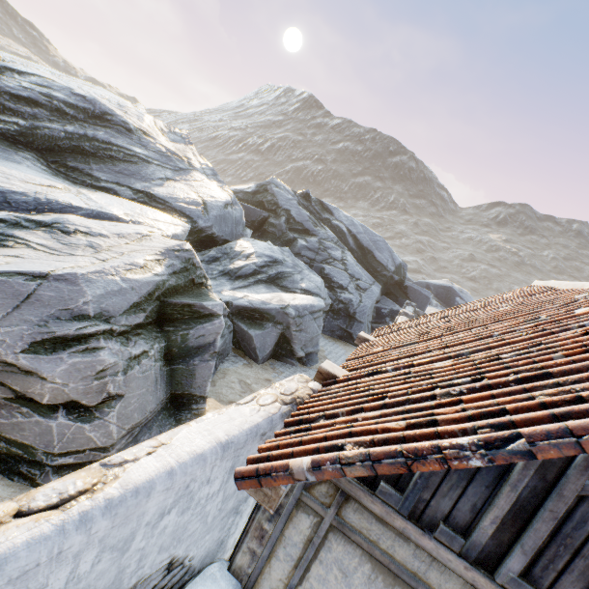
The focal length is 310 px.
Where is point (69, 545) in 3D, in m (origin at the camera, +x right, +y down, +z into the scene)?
(-1.26, 1.40, 1.77)

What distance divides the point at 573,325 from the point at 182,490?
421 cm

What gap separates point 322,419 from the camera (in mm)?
3113

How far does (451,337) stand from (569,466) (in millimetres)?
2819

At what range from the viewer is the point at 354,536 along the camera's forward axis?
301 cm

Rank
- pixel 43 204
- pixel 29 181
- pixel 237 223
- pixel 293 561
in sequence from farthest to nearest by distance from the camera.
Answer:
pixel 237 223
pixel 29 181
pixel 43 204
pixel 293 561

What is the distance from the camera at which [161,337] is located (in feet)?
20.1

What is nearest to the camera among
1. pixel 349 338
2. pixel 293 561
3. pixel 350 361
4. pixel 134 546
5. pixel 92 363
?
pixel 134 546

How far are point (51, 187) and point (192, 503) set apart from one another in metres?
9.67

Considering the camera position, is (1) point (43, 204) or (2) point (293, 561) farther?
(1) point (43, 204)

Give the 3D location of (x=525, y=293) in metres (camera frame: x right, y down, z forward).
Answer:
(5.19, -0.04, 6.85)

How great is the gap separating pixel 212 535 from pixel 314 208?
2135cm

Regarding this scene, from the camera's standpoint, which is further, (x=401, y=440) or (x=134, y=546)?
(x=134, y=546)

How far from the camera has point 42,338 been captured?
4.16 meters

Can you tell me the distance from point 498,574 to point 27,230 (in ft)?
27.7

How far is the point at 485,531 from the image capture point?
7.65 feet

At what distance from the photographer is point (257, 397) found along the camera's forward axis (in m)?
3.55

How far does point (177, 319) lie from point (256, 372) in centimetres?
448

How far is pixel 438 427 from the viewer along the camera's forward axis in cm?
208

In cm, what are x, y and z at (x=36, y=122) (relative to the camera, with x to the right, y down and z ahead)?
(-909, -608, 1092)

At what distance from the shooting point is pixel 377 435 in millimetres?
2255

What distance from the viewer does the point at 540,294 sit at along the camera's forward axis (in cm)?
632

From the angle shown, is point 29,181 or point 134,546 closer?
point 134,546
